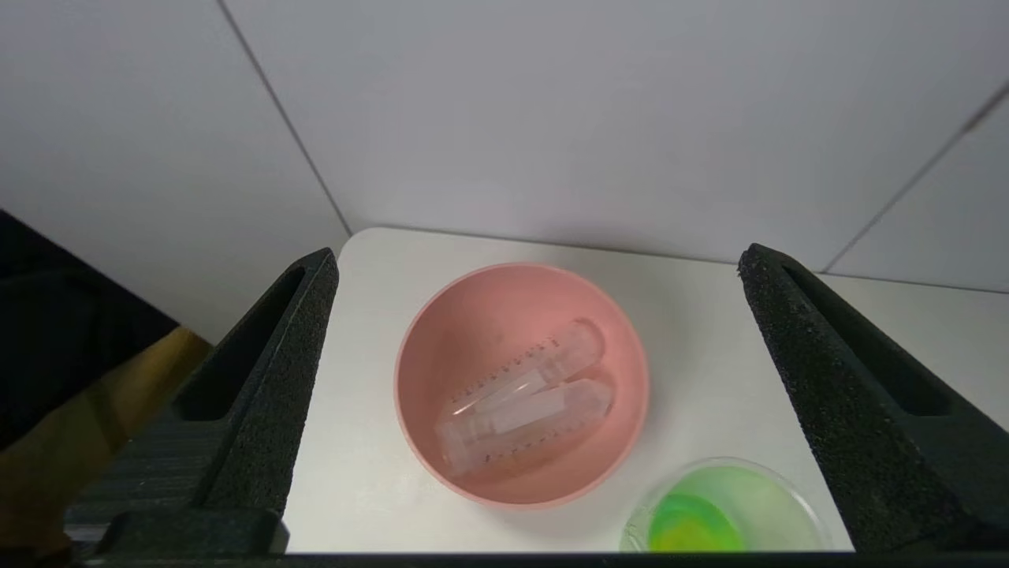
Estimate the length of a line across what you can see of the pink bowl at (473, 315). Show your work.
Physical size ≈ 14.9 cm
Edge pixels: (396, 384), (648, 384)
Size in pixels = 648 − 396 = 252 px
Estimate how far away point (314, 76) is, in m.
0.302
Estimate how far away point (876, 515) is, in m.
0.075
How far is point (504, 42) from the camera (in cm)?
26.3
